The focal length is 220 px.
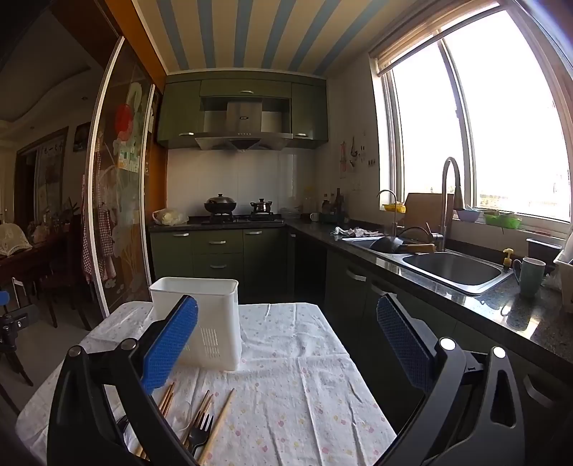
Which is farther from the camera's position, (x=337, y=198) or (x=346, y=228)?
(x=337, y=198)

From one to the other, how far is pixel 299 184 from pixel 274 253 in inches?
38.14

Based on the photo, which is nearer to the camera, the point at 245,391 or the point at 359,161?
the point at 245,391

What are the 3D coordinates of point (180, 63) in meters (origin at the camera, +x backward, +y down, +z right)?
(-1.486, -1.702, -1.021)

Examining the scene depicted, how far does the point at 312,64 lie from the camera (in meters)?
1.706

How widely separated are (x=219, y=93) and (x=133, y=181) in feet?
3.936

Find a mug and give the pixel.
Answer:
(532, 276)

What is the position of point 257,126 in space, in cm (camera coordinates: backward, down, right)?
(-201.6, -111.0, -27.0)

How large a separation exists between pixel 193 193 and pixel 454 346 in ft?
8.274

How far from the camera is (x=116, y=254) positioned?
3.834 ft

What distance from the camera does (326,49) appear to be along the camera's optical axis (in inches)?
55.74

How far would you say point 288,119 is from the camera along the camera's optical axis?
80.25 inches

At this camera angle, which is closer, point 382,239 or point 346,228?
point 382,239

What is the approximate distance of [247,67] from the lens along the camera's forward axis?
69.15 inches

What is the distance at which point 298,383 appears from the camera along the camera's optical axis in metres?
0.305

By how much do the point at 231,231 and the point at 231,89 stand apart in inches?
56.62

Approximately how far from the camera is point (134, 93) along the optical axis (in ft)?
3.727

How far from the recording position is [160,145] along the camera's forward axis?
1.944m
